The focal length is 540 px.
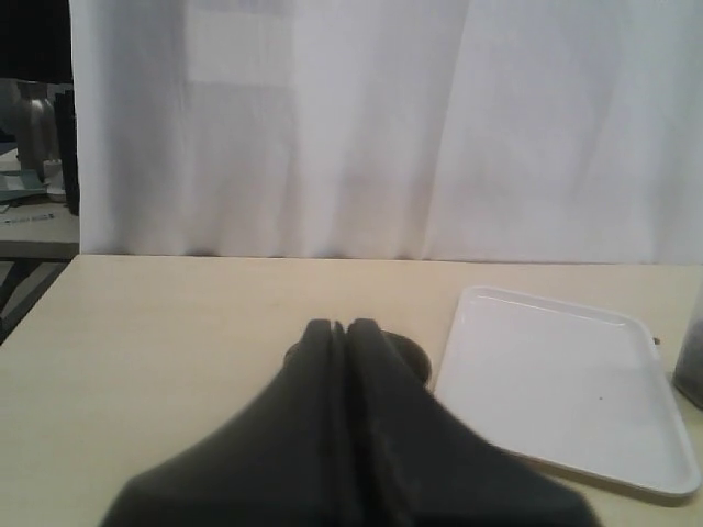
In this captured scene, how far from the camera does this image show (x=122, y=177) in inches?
21.98

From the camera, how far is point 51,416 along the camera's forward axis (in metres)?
0.380

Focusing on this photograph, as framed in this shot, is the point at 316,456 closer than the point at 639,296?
Yes

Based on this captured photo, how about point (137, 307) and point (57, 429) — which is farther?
point (137, 307)

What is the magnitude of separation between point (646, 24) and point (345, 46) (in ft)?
0.940

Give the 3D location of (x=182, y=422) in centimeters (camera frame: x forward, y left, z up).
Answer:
(38.2, 11.7, -12.9)

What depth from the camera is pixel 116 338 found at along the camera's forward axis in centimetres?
46.3

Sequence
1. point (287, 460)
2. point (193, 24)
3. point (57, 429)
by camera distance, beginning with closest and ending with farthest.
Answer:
point (287, 460) < point (57, 429) < point (193, 24)

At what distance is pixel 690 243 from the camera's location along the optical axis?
65.1 centimetres

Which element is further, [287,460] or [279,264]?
[279,264]

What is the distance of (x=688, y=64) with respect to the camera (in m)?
0.540

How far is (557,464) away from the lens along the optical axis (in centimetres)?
36.2

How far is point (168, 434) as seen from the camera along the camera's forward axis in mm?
371

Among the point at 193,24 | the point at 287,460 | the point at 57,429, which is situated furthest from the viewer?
the point at 193,24

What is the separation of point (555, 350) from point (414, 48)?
1.001 ft

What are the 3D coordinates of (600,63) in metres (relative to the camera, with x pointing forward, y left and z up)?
(0.532, -0.245, 0.172)

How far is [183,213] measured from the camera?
0.585 metres

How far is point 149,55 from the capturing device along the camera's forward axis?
19.80 inches

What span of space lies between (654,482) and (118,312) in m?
0.442

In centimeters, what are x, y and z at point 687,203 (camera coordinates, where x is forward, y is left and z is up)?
(62.1, -38.4, 4.0)

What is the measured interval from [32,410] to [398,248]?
384mm

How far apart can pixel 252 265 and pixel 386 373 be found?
519 millimetres

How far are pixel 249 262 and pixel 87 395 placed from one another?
9.19 inches
